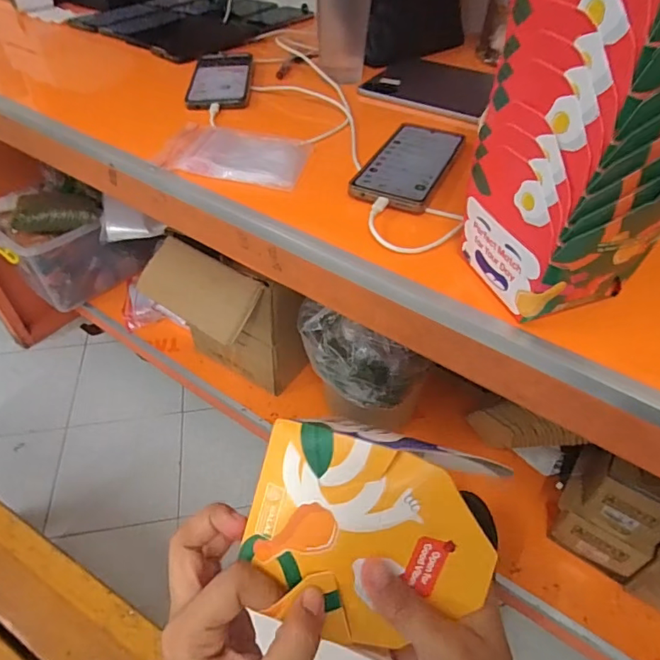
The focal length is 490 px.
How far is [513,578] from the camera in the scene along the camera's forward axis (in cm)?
89.0

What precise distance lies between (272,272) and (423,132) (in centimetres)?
25.1

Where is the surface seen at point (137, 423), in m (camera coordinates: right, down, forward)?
(-0.514, 0.248, 1.296)

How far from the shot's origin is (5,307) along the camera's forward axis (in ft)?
4.488

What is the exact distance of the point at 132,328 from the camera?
1264mm

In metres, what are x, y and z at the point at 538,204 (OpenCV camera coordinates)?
(0.130, -0.078, 0.303)

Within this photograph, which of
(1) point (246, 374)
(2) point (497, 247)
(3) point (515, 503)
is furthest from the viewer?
(1) point (246, 374)

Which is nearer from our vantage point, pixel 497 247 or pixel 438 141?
pixel 497 247

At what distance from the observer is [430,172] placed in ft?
1.599

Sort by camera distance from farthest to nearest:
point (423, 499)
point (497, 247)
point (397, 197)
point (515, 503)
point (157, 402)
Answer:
point (157, 402), point (515, 503), point (397, 197), point (497, 247), point (423, 499)

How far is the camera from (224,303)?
0.920 metres

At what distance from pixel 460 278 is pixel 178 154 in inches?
12.57

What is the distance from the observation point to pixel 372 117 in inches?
25.71

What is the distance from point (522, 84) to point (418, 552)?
0.266 m

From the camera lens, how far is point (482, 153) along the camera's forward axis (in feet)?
1.110

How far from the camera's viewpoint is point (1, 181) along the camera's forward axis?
4.047ft

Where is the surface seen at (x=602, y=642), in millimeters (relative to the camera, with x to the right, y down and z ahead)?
(441, 507, 790)

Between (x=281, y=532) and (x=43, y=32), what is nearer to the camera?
(x=281, y=532)

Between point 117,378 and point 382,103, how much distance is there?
1071mm

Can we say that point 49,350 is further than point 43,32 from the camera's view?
Yes

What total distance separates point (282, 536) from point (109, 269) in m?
1.228

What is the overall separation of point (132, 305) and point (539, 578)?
1099mm

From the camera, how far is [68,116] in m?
1.113
